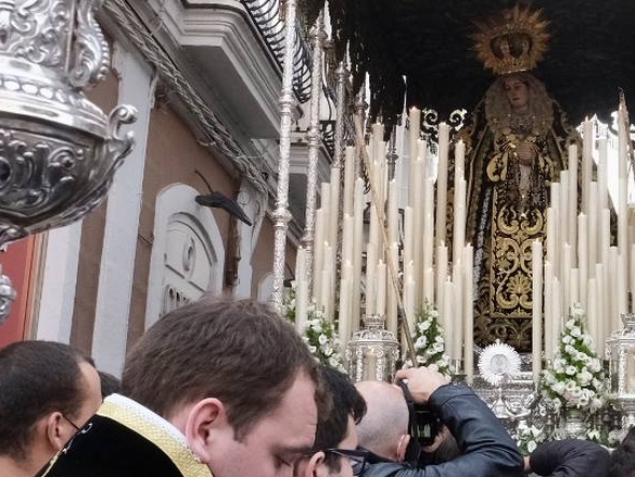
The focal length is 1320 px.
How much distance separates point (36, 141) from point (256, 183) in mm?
10084

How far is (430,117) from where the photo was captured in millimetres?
8927

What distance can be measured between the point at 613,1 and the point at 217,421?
6.58m

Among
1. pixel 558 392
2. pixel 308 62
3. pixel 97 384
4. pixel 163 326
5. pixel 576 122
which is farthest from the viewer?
pixel 308 62

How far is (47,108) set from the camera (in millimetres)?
1396

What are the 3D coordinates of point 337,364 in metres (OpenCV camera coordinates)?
(0.10, 0.63, 6.63)

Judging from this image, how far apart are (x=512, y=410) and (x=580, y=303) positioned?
666mm

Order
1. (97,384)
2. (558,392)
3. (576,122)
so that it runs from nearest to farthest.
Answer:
(97,384)
(558,392)
(576,122)

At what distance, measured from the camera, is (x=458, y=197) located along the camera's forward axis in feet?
22.8

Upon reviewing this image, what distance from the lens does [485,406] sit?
3651mm

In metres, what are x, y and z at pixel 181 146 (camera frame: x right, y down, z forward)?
(-1.00, -0.68, 9.73)

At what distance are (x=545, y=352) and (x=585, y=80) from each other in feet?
8.35

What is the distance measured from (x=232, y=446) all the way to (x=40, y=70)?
0.66 metres

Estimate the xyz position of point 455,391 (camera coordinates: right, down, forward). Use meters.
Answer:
(0.39, 0.43, 3.72)

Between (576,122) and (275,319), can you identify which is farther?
(576,122)

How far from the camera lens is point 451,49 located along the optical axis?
28.0 ft

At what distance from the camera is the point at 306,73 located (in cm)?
1064

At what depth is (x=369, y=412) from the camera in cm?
364

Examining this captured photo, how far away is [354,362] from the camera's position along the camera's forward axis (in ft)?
21.7

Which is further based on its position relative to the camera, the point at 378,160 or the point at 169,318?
the point at 378,160

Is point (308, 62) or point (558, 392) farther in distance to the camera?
point (308, 62)

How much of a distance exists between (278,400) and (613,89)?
722cm

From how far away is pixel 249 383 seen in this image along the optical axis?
6.19 feet
